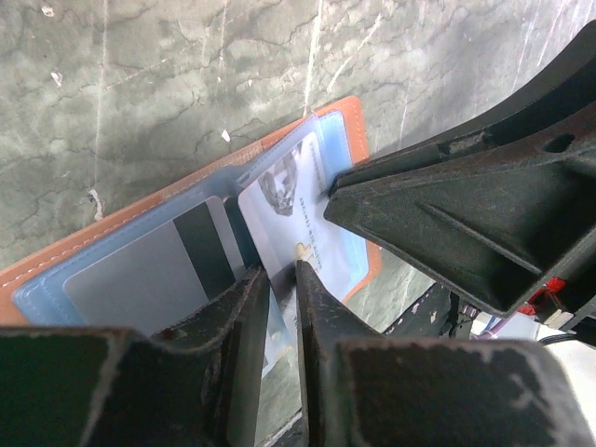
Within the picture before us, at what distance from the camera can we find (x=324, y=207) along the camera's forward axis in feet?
0.54

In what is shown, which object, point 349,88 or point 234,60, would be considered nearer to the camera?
point 234,60

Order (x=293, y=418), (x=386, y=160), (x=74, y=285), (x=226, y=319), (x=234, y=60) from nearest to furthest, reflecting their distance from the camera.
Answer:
(x=226, y=319)
(x=74, y=285)
(x=234, y=60)
(x=386, y=160)
(x=293, y=418)

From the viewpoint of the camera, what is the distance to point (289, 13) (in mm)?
133

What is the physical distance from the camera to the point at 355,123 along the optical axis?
0.17m

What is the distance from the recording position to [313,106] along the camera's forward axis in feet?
0.50

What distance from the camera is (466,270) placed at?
0.478 feet

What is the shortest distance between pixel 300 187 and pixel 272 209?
19 millimetres

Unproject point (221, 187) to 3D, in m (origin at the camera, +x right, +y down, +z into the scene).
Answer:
(-0.027, -0.014, 0.129)

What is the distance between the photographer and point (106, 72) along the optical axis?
0.326 ft

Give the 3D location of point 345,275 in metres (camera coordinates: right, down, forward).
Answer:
(0.025, 0.026, 0.190)

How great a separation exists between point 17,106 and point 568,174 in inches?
6.32

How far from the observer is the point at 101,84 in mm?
99

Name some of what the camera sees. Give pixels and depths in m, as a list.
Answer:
- grey card [131, 280]: 0.113 m

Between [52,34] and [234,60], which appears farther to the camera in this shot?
[234,60]

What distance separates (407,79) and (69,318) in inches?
7.30

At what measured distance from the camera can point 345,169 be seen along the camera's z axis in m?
0.17

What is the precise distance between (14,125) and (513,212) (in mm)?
154
